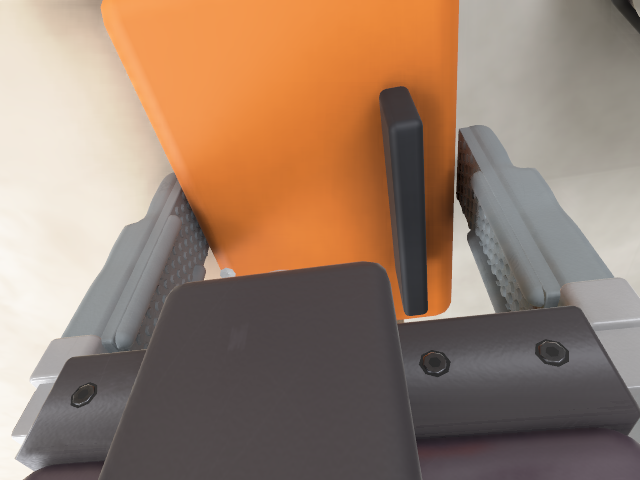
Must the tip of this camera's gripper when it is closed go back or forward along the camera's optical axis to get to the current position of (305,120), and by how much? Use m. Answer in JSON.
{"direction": "back", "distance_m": 0.038}

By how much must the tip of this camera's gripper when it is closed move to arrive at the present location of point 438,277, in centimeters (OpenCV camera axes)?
(4.3, 3.6, 0.4)

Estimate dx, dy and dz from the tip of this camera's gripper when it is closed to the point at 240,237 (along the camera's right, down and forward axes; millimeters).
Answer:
(-30, 21, -10)

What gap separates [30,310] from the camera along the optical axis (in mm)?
221

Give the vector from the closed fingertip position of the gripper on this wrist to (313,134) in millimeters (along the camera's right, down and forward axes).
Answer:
(-4, -9, -35)

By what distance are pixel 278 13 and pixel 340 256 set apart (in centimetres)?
8.1

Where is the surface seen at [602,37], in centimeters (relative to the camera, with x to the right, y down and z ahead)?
(55.5, -39.8, 82.8)

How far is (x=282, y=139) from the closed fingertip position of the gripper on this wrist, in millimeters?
37

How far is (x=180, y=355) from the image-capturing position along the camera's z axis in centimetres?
5.0

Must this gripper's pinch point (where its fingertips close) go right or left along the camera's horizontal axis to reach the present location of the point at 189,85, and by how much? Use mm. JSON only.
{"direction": "left", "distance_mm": 37}

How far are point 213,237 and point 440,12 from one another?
0.097m

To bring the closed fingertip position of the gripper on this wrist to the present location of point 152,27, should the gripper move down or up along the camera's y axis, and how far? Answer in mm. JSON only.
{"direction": "up", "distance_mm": 30}

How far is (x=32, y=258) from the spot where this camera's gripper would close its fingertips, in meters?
0.145

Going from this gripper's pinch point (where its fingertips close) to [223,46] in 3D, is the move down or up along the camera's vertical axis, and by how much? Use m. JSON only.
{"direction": "up", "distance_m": 0.027}

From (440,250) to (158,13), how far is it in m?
0.113

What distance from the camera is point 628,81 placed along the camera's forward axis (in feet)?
2.901

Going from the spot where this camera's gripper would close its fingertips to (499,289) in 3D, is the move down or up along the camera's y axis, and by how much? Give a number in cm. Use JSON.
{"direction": "down", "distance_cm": 3.5}

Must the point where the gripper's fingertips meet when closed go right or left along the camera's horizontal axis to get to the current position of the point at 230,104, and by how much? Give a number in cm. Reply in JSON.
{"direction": "left", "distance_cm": 2.7}

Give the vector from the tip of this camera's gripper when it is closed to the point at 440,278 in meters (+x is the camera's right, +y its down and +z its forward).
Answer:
(0.044, 0.036, 0.005)

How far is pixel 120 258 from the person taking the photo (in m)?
0.119
